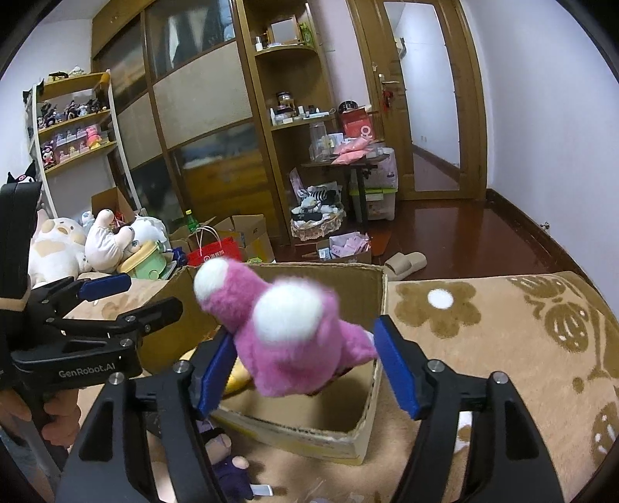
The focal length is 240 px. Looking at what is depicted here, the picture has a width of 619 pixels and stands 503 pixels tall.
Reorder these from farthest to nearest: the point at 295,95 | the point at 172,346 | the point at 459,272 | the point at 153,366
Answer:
the point at 295,95
the point at 459,272
the point at 172,346
the point at 153,366

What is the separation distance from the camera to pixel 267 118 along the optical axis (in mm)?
1041

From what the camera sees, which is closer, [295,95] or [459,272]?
[459,272]

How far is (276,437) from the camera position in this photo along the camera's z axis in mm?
122

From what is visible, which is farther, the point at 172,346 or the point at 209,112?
the point at 209,112

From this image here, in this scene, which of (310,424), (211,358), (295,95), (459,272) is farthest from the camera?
(295,95)

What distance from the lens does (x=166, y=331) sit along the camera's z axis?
9.55 inches

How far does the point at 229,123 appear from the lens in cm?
108.6

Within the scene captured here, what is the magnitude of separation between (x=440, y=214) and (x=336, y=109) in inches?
40.31

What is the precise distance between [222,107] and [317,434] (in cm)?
137.6

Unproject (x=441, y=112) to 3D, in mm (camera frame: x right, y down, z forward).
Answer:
(983, -1068, 1325)

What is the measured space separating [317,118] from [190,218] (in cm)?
84.3

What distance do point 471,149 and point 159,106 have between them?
7.246ft

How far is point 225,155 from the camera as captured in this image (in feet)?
4.216

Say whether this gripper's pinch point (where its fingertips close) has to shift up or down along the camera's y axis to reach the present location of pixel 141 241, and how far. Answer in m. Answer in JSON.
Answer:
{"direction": "up", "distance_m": 0.103}

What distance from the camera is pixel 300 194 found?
1319 millimetres

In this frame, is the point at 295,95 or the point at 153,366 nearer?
the point at 153,366

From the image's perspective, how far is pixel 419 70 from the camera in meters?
1.194

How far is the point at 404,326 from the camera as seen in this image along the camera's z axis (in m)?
0.260

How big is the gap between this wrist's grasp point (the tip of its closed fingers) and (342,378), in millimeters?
134

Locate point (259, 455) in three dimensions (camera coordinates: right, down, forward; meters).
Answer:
(-0.046, 0.186, 0.162)

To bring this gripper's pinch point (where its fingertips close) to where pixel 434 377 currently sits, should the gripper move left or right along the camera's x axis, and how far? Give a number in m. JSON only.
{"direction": "right", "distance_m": 0.040}

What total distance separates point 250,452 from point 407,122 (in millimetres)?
1855

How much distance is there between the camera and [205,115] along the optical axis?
1070mm

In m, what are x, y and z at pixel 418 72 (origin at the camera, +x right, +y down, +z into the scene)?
(0.798, -1.331, 1.205)

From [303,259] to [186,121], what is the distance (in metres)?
1.066

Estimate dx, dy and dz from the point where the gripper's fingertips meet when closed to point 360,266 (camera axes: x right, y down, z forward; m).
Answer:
(0.044, -0.029, 0.073)
